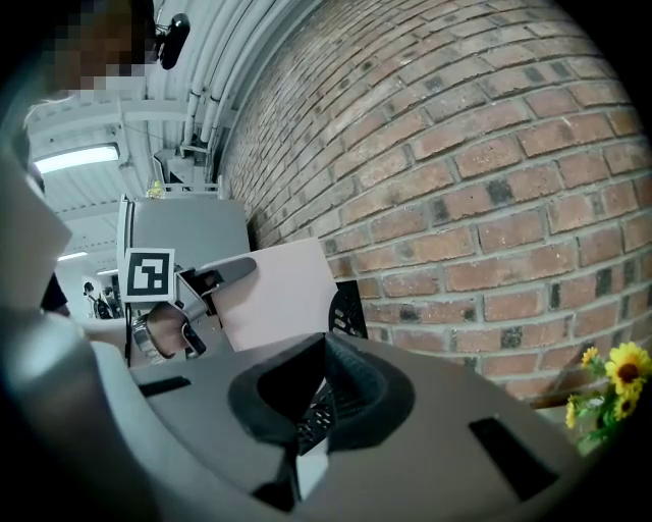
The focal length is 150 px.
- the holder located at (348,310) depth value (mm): 323
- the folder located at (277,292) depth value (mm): 252
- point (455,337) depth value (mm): 210
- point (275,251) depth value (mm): 267
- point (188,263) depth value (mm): 475
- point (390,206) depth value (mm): 274
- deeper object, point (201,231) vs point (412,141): point (201,231)
